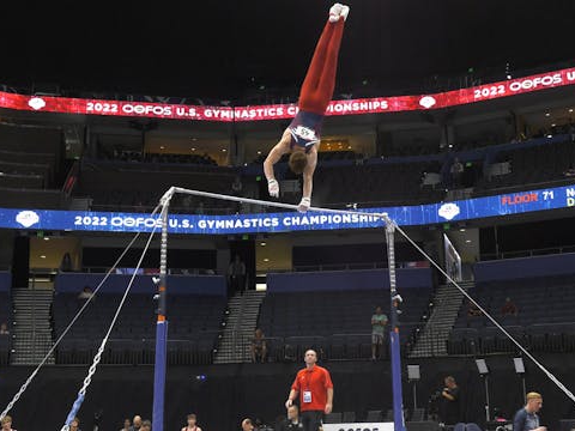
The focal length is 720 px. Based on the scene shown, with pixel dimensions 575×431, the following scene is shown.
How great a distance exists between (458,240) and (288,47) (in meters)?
12.3

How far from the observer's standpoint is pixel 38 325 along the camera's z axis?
26900mm

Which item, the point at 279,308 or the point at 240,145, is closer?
the point at 279,308

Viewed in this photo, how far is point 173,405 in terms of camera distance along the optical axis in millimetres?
22394

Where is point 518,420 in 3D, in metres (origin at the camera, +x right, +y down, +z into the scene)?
(3.08, 2.75, 9.53)

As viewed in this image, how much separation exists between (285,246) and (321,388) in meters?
25.7

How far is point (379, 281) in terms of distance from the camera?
29974 mm

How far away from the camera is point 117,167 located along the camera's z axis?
3346 cm

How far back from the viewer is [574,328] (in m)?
22.2

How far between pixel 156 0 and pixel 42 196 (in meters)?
9.60

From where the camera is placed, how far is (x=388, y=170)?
3319 centimetres

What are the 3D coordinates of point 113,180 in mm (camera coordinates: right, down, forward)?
(-8046, -1633, 33630)

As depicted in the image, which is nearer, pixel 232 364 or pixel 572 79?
pixel 232 364

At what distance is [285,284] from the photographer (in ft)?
100

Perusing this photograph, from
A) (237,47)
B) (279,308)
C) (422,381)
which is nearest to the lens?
(422,381)

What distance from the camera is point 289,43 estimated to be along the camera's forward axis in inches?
1360

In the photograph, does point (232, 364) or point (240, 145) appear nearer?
point (232, 364)

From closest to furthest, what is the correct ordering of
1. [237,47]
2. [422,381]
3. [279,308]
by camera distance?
[422,381] → [279,308] → [237,47]

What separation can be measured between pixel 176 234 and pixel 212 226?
1.51 meters

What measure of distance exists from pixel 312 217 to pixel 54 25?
14.3m

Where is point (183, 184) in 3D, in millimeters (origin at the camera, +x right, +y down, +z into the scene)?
(-4912, -1450, 34422)

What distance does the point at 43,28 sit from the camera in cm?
3228

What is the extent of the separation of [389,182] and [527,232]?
6.56m
